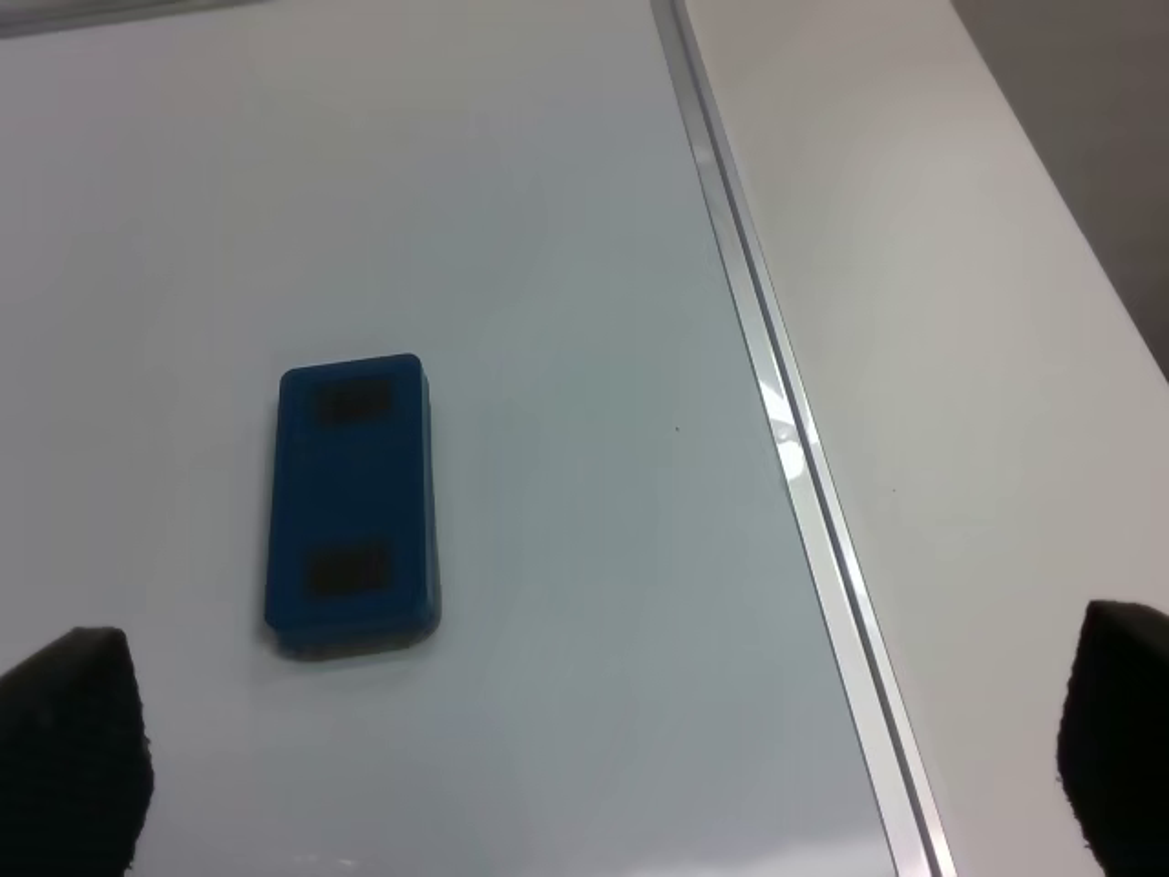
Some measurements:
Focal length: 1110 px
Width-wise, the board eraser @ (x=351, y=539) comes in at 5.6 cm.
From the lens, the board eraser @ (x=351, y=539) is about 38.2 cm away.
